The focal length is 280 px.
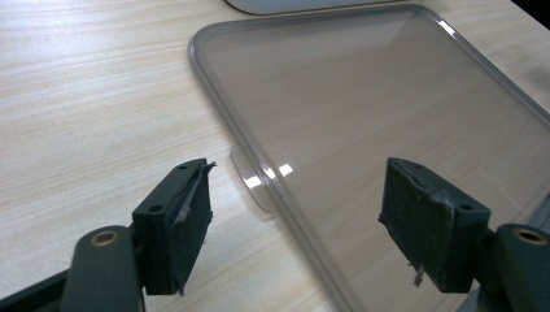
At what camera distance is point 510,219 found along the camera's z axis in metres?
0.209

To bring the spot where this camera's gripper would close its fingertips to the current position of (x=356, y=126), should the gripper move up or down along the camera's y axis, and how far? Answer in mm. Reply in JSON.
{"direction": "up", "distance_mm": 29}

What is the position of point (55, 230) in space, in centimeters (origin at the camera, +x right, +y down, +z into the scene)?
(-9.2, 3.1, 11.7)

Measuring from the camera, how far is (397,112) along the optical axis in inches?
9.18

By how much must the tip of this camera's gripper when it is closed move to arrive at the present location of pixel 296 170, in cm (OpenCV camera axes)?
(0.3, 0.1, 5.8)

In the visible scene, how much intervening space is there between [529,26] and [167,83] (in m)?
0.607

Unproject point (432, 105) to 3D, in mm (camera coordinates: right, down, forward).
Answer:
(143, -46, 255)

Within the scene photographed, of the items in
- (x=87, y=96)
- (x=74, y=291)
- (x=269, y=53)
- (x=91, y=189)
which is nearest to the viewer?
(x=74, y=291)

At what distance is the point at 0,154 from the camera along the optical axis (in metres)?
0.126

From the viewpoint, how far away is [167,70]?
0.180 metres

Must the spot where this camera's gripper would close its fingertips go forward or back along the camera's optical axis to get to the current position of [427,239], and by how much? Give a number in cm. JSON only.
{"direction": "back", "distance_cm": 3.9}

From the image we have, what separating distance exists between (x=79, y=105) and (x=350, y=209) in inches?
6.38

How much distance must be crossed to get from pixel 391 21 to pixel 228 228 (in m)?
0.302

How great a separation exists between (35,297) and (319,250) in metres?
0.119

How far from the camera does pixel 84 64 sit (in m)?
0.163

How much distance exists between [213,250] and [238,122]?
78mm

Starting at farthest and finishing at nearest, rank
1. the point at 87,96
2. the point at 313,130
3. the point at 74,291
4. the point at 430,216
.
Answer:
the point at 313,130 → the point at 87,96 → the point at 430,216 → the point at 74,291

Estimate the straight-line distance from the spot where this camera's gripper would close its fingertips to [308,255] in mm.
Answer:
55

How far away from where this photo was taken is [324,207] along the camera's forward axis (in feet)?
0.538

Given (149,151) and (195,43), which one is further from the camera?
(195,43)

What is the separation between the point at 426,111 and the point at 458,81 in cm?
8.7

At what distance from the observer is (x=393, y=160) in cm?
9.2

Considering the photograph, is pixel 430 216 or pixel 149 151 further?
pixel 149 151

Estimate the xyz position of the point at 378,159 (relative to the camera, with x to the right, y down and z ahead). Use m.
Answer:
(0.072, 0.002, 0.198)

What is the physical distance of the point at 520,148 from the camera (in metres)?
0.265

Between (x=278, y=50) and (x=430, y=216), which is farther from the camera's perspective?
(x=278, y=50)

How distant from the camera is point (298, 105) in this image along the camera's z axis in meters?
0.200
